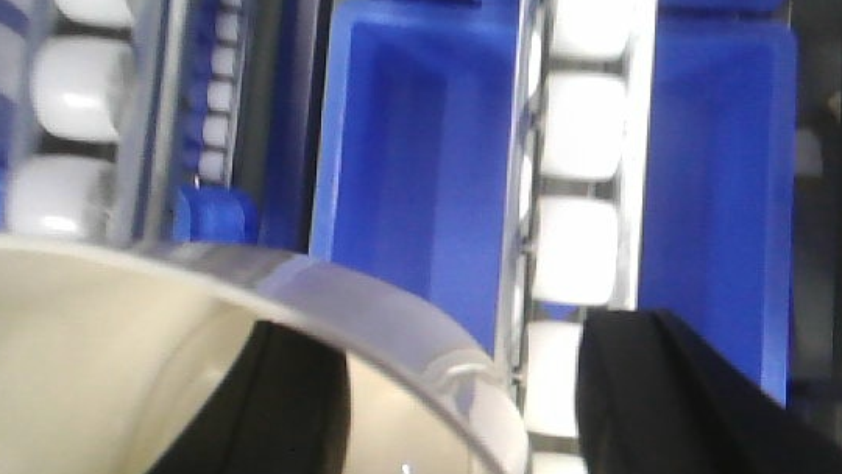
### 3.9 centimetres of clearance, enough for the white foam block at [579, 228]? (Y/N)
Y

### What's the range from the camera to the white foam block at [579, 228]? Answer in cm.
I'd estimate 22.6 centimetres.

